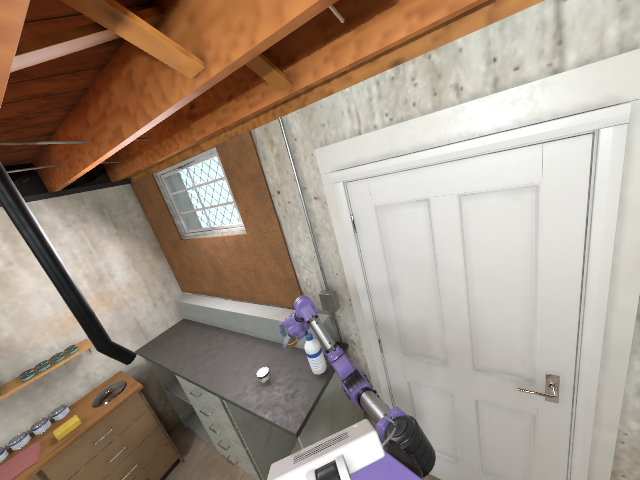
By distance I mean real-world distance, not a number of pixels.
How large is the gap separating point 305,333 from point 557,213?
1.086m

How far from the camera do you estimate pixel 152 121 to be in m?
0.900

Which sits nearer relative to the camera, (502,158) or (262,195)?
(502,158)

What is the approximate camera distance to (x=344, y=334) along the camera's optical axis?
1.577 meters

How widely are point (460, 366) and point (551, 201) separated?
845 mm

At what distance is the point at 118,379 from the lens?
198.5cm

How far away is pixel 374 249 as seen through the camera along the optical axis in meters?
1.174

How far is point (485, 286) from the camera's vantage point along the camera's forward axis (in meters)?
0.987

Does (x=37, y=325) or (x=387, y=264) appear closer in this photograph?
(x=387, y=264)

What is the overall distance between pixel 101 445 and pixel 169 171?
6.492 feet

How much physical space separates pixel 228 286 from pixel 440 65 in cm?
195.4

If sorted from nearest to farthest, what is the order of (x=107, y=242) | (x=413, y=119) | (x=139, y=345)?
(x=413, y=119) < (x=107, y=242) < (x=139, y=345)

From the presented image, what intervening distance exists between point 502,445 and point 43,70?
99.52 inches

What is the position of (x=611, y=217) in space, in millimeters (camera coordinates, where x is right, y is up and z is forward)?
(858, 66, 716)

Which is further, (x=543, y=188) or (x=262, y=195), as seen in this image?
(x=262, y=195)

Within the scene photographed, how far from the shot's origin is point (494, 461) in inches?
51.48

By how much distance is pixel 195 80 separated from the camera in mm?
713

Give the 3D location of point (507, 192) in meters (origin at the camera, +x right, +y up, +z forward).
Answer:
(0.647, 0.164, 0.839)

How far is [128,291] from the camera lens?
217.2 cm

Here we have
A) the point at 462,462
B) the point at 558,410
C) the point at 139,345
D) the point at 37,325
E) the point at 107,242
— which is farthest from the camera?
the point at 139,345

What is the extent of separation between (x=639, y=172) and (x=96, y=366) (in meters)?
3.240

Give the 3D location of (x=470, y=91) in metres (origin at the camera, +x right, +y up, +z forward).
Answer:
(0.502, 0.496, 0.811)

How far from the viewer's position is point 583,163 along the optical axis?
28.08 inches
